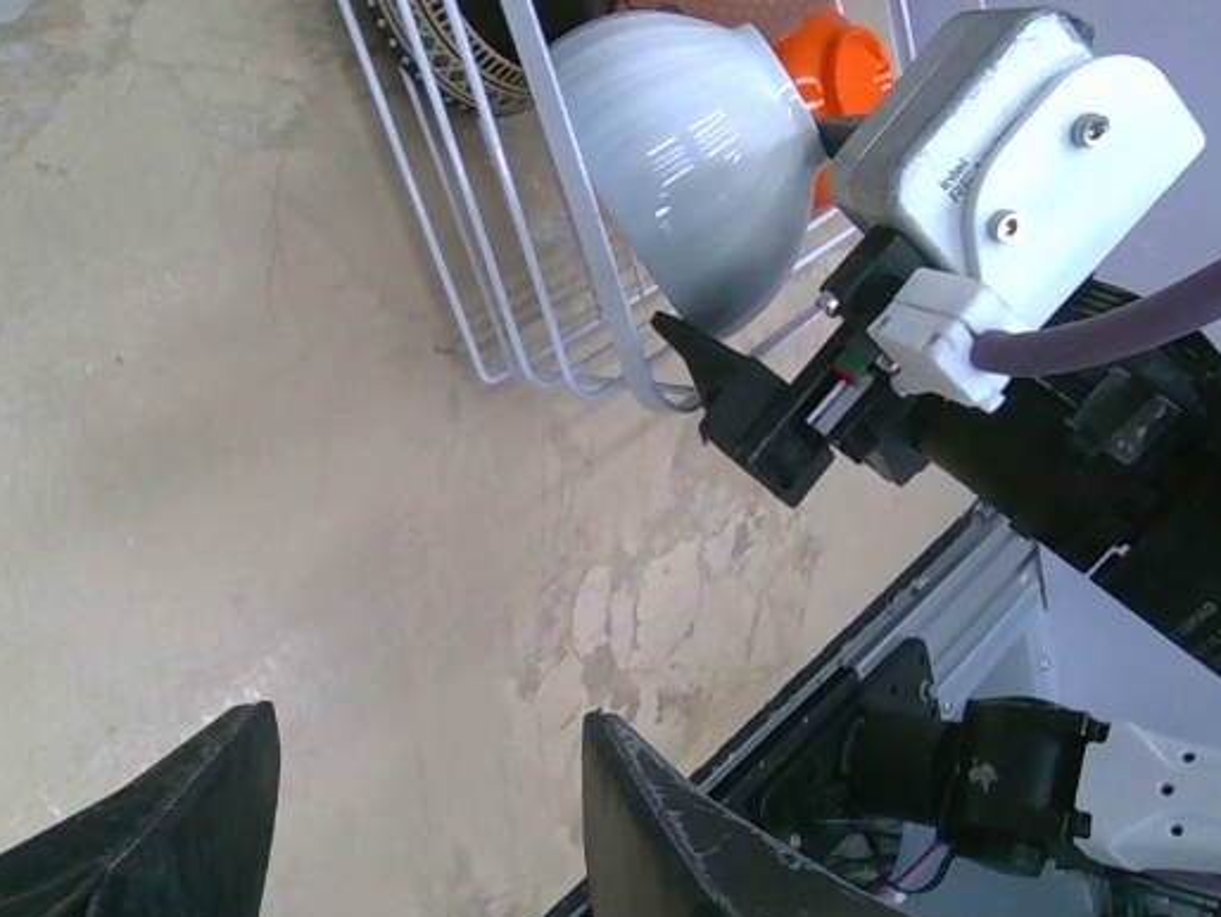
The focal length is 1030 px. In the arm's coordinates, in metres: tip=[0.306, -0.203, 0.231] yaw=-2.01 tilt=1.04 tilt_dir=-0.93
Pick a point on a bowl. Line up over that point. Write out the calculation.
Bowl: pixel (699, 146)
Where the gripper would land: (7, 642)
Error right in the image ≈ 0.159 m
Error up in the image ≈ 0.154 m
Image right, in the arm's axes = (cos(yaw), sin(yaw)) = (cos(-2.01), sin(-2.01)) = (-0.425, -0.905)
Image up, in the arm's axes = (-sin(yaw), cos(yaw)) = (0.905, -0.425)
Move = error right · image right + error up · image up = 0.159 · (-0.425, -0.905) + 0.154 · (0.905, -0.425) = (0.072, -0.209) m
New position = tip + move = (0.306, -0.203) + (0.072, -0.209) = (0.378, -0.412) m
Length of the move = √(0.072² + (-0.209)²) = 0.221 m
Lined up already (within 0.02 m)? 0.221 ≥ 0.02, so no
